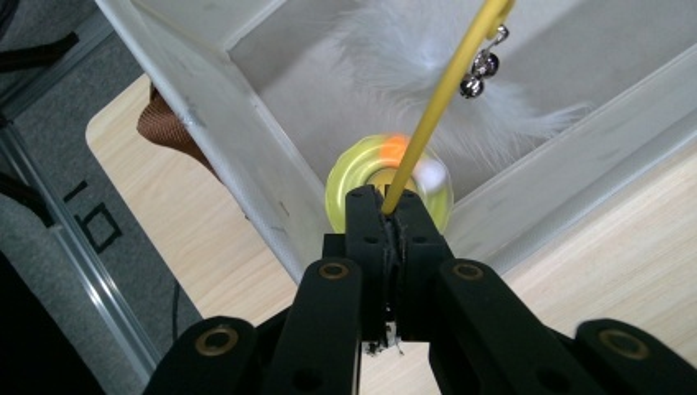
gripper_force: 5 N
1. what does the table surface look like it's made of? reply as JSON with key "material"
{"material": "wood"}
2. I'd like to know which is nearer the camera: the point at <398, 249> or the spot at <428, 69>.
The point at <398, 249>
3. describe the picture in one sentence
A black gripper holds a yellow stick with small silver bells over a grey bin containing white fluffy feathers and a round yellow-green object, on a light wood table.
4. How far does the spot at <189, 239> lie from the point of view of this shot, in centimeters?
~38.3cm
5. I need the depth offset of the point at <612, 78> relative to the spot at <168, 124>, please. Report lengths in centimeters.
~13.0cm
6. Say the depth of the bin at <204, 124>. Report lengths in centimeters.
~18.1cm
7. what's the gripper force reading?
The gripper force reads 5 N.
